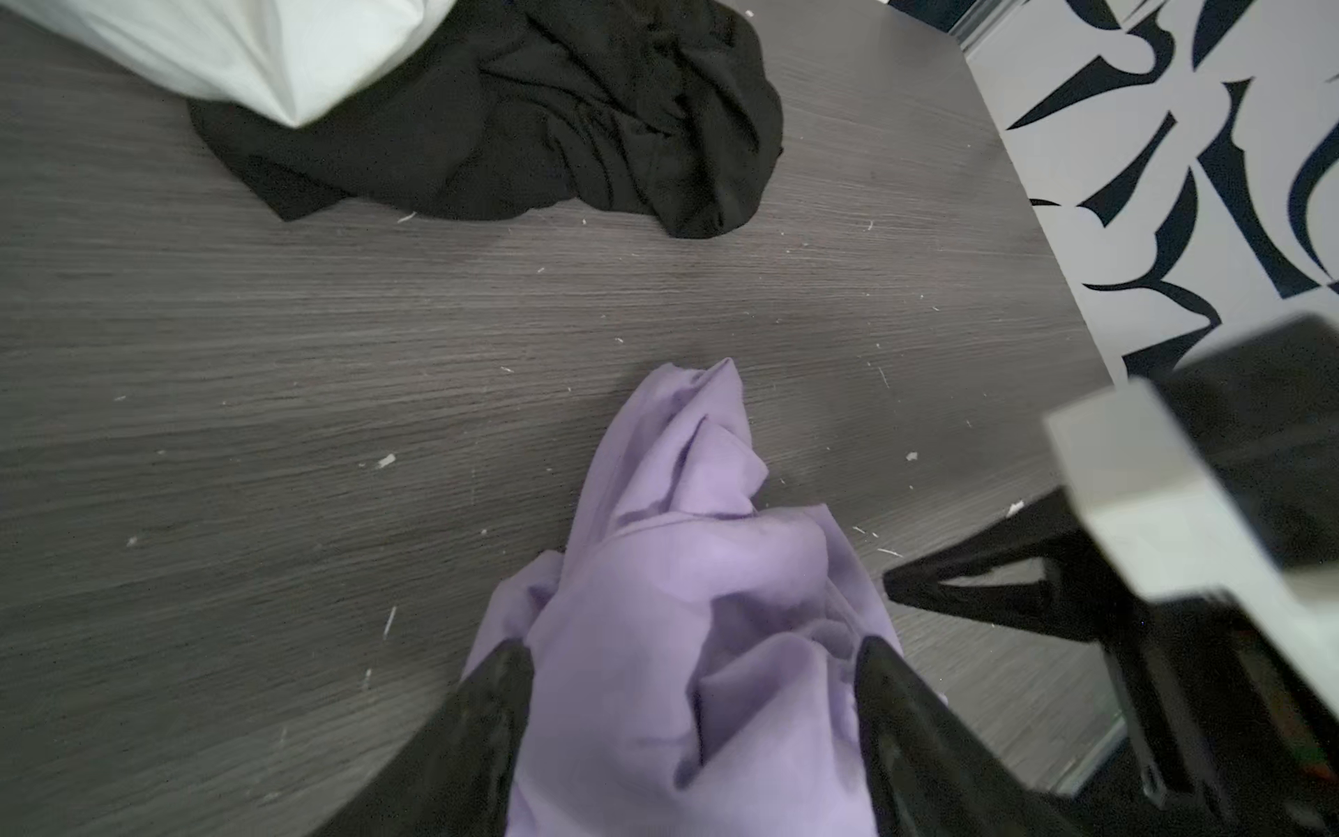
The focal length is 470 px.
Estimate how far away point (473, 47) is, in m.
0.21
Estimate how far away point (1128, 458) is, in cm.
9.5
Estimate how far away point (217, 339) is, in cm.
17.9
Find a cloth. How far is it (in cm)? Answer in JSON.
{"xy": [611, 102], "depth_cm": 26.2}
